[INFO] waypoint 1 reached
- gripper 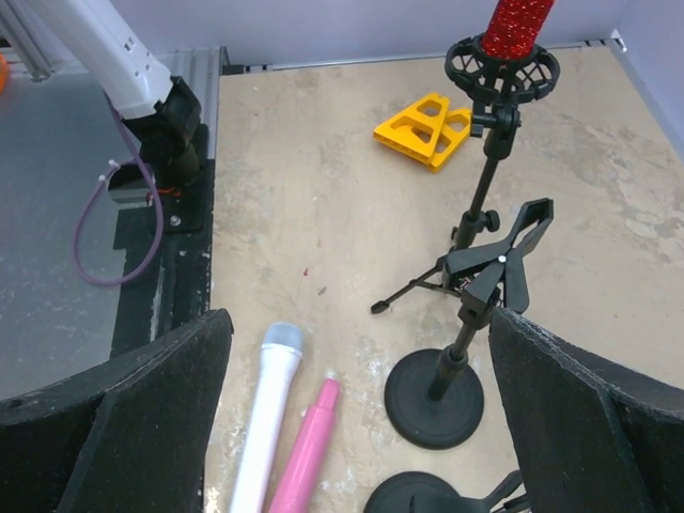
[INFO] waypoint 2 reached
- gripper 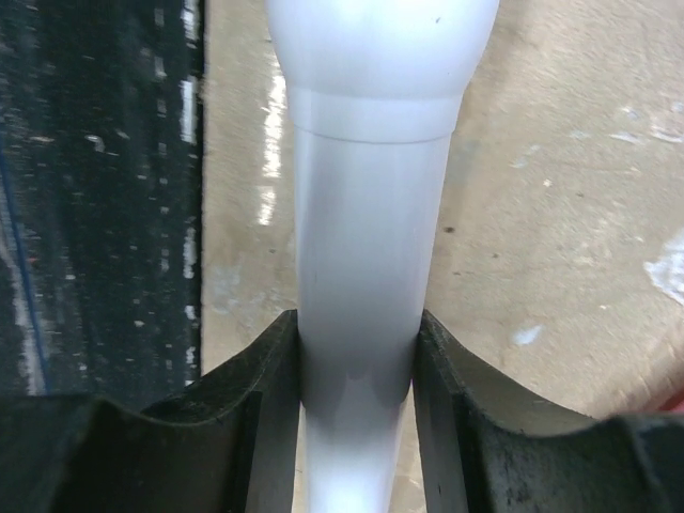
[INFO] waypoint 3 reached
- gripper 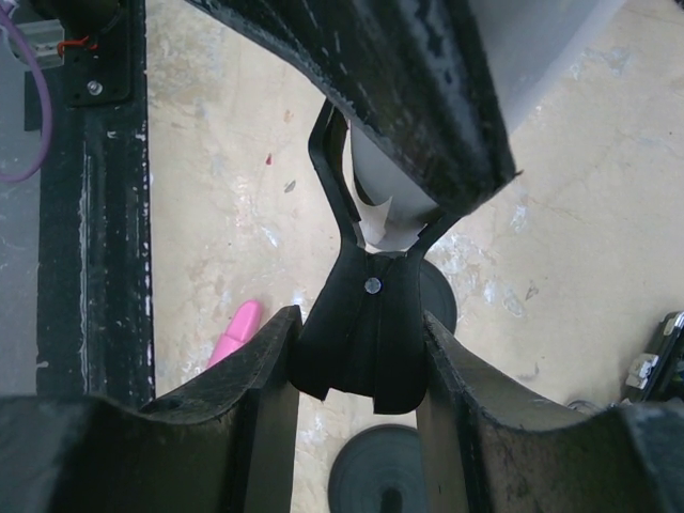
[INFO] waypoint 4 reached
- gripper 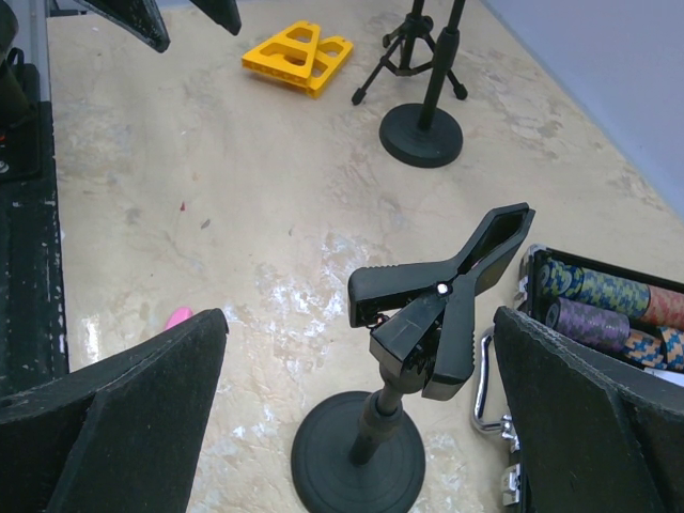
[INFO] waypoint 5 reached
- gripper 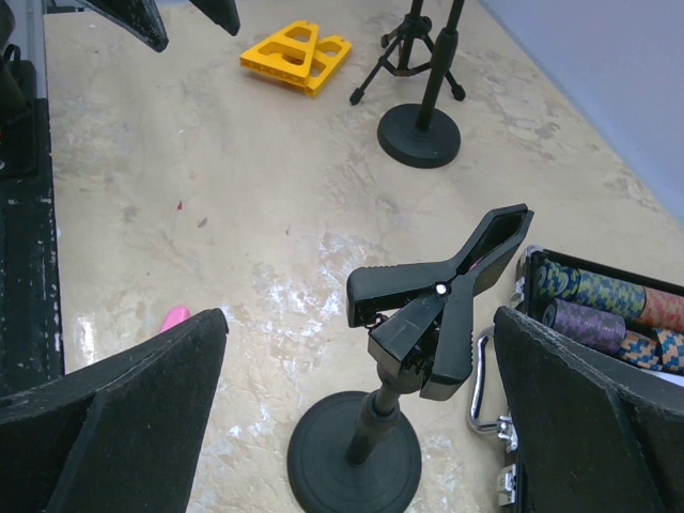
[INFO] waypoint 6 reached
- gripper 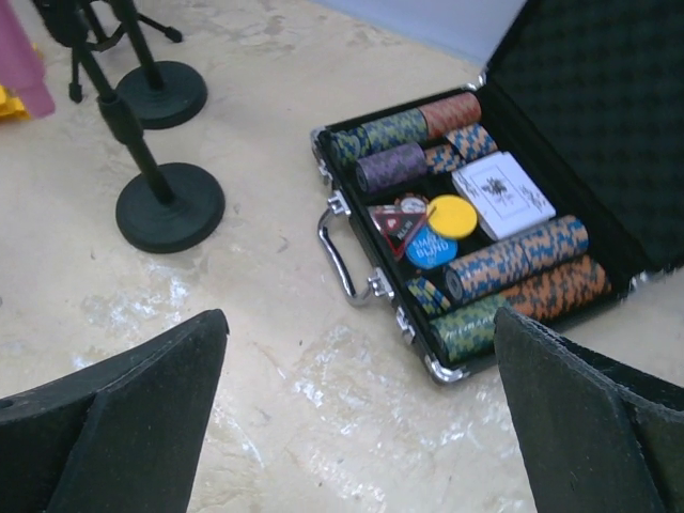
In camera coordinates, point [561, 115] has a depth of 18.4 inches.
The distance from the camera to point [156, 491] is 3.9 inches.
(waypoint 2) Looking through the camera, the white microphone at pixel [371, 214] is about 3.8 inches away.
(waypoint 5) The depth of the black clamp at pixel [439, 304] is 6.2 inches.
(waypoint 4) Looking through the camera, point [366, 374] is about 16.7 inches away.
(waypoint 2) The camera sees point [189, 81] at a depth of 5.0 inches.
